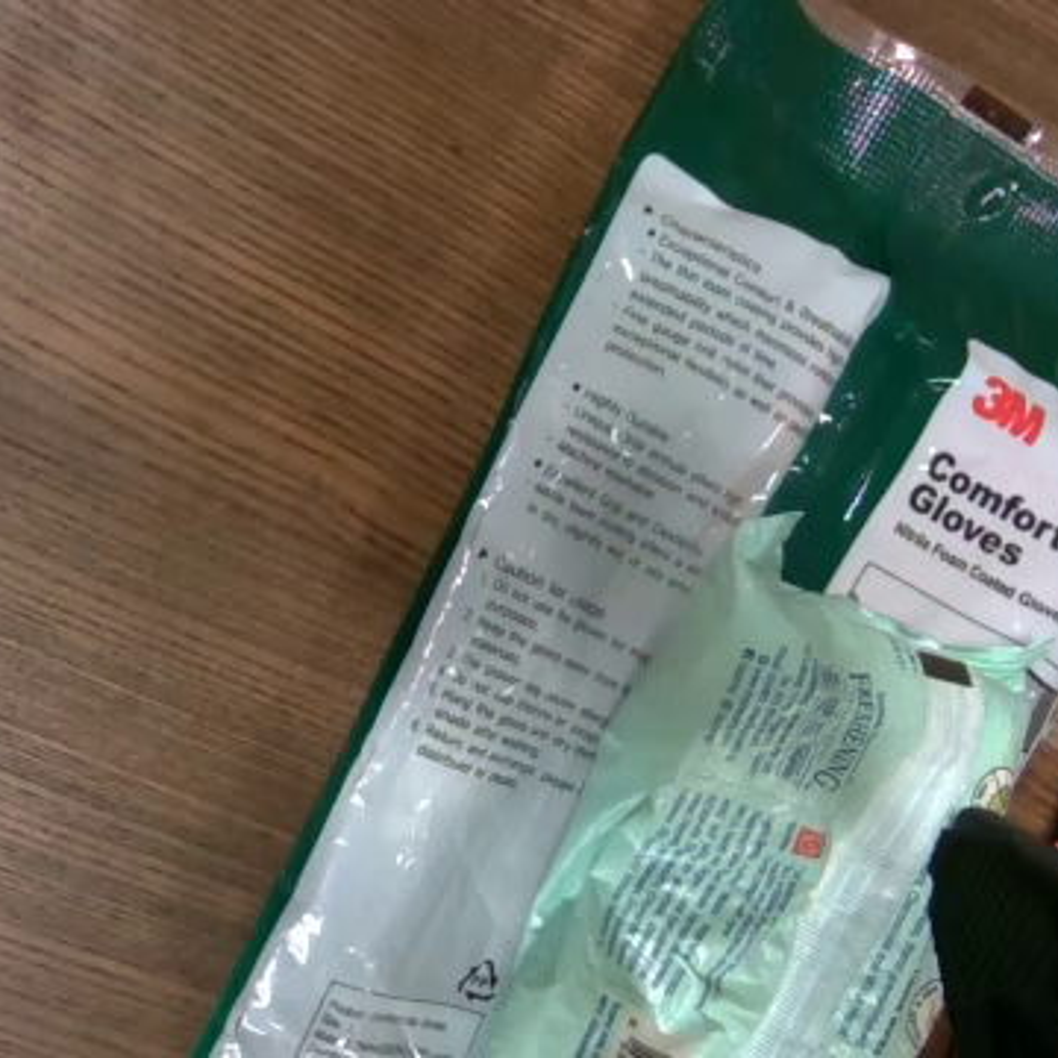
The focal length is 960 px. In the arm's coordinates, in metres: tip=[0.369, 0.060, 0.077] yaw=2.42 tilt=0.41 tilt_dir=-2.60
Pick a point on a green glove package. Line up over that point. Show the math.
Green glove package: pixel (891, 336)
Going straight down, the gripper lands at: (384, 678)
Error right in the picture: about 0.096 m
Error up in the picture: about 0.065 m
Picture right, in the arm's axes = (cos(yaw), sin(yaw)) = (cos(2.42), sin(2.42)) = (-0.751, 0.661)
Picture up, in the arm's axes = (-sin(yaw), cos(yaw)) = (-0.661, -0.751)
Move = error right * picture right + error up * picture up = 0.096 * (-0.751, 0.661) + 0.065 * (-0.661, -0.751) = (-0.115, 0.015) m
New position = tip + move = (0.369, 0.060) + (-0.115, 0.015) = (0.254, 0.075) m
Length of the move = sqrt((-0.115)^2 + 0.015^2) = 0.116 m
Lined up before moving (within 0.02 m)? 0.116 >= 0.02, so no
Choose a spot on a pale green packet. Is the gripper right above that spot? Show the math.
Pale green packet: pixel (812, 733)
Going straight down, the gripper lands at: (384, 678)
Error right in the picture: about 0.065 m
Error up in the picture: about -0.001 m
Picture right, in the arm's axes = (cos(yaw), sin(yaw)) = (cos(2.42), sin(2.42)) = (-0.751, 0.661)
Picture up, in the arm's axes = (-sin(yaw), cos(yaw)) = (-0.661, -0.751)
Move = error right * picture right + error up * picture up = 0.065 * (-0.751, 0.661) + (-0.001) * (-0.661, -0.751) = (-0.048, 0.044) m
New position = tip + move = (0.369, 0.060) + (-0.048, 0.044) = (0.321, 0.104) m
Length of the move = sqrt((-0.048)^2 + 0.044^2) = 0.065 m
Lined up (within 0.02 m)? 0.065 >= 0.02, so no
